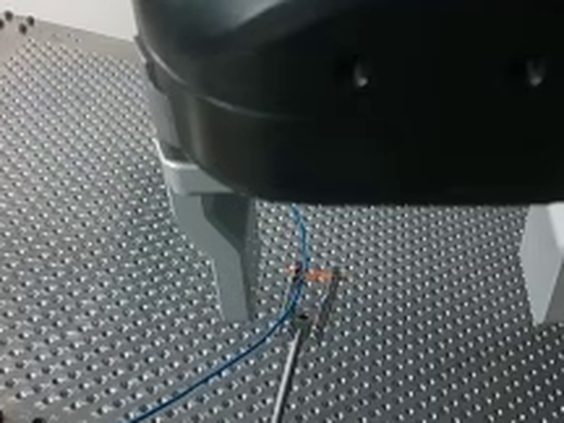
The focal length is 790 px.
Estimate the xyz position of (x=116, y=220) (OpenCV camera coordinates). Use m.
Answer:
(-0.162, 0.010, 0.794)

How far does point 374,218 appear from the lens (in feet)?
2.890

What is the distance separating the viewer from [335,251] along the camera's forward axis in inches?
32.11

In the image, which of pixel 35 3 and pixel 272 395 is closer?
pixel 272 395

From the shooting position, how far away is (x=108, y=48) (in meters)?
1.105

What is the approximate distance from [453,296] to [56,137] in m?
0.464

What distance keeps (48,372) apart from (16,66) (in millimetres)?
516

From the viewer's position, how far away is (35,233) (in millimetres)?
754

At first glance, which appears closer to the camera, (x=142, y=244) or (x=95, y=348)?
(x=95, y=348)

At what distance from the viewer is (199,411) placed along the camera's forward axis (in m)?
0.613

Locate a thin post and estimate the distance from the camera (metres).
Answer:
[288, 377], 0.567 metres

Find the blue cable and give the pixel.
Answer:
(165, 406)

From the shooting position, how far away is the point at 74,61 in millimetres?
1053

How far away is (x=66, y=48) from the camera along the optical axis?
3.548ft

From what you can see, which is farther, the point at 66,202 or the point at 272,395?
the point at 66,202

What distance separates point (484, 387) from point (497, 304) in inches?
5.03

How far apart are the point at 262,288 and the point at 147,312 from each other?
11.2cm

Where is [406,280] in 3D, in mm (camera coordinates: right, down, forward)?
(126, 70, 797)

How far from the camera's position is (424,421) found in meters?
0.641
